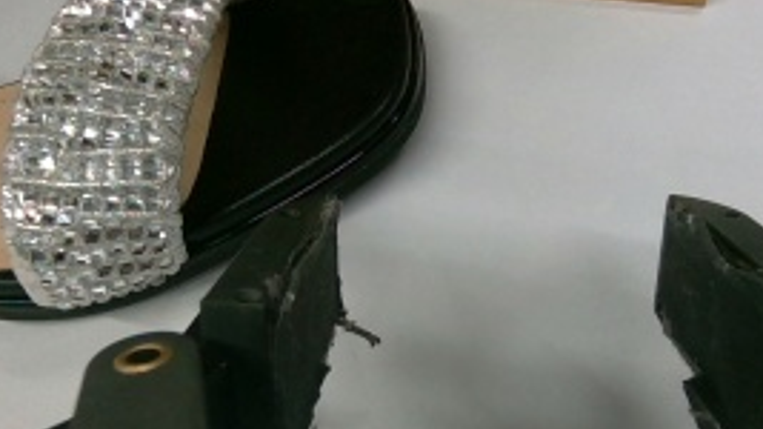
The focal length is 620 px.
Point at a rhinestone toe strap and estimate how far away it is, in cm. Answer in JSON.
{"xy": [90, 170], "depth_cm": 11.2}
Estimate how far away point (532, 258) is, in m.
0.138
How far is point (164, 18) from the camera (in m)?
0.129
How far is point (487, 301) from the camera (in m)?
0.134
